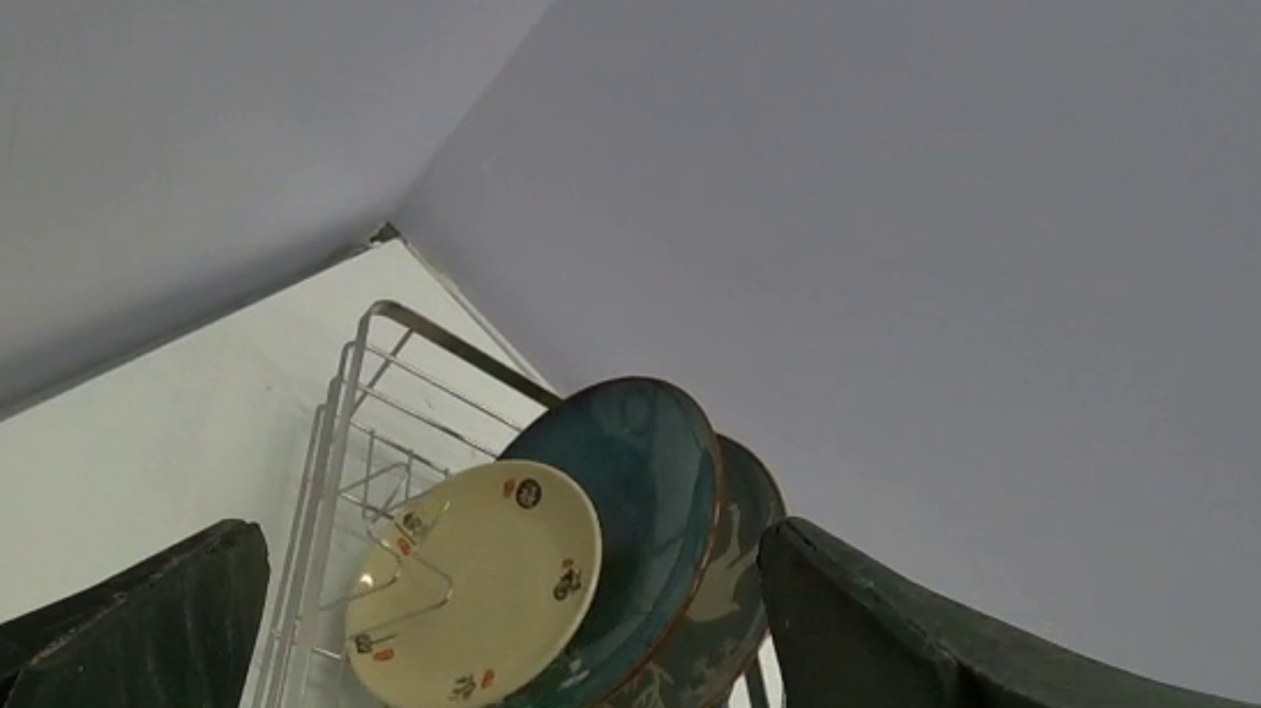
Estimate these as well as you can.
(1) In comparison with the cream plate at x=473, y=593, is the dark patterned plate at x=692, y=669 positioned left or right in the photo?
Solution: right
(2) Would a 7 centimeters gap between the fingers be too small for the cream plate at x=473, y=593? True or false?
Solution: true
